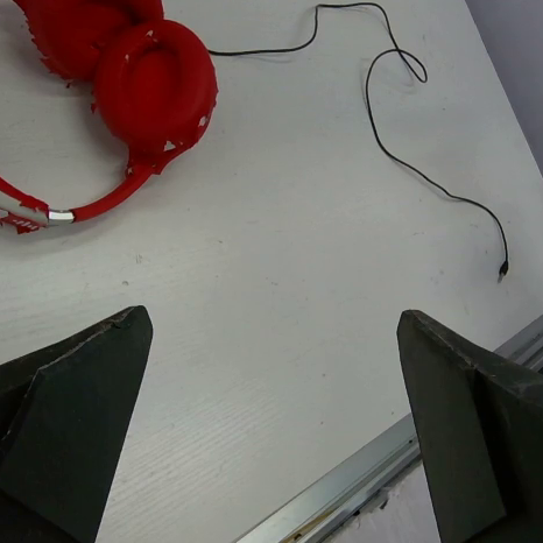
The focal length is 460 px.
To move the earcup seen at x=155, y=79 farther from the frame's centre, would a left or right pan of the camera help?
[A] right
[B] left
A
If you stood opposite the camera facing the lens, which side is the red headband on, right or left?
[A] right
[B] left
A
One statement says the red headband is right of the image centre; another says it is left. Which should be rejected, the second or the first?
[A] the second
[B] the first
B
